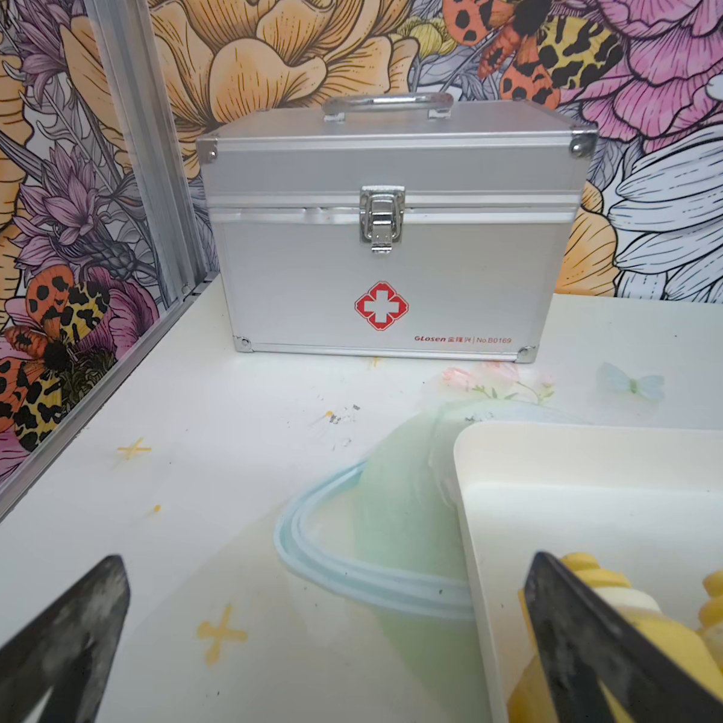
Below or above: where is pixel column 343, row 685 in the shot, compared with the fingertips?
below

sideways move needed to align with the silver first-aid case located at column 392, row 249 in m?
0.042 right

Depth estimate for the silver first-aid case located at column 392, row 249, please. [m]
0.285

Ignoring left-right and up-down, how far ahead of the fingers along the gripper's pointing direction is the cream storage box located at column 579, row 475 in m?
0.118

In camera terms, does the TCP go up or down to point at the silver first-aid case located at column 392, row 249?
up

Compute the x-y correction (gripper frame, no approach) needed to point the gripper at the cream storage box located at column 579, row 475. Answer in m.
0.145 right, then 0.080 down

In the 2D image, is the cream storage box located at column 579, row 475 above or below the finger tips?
above

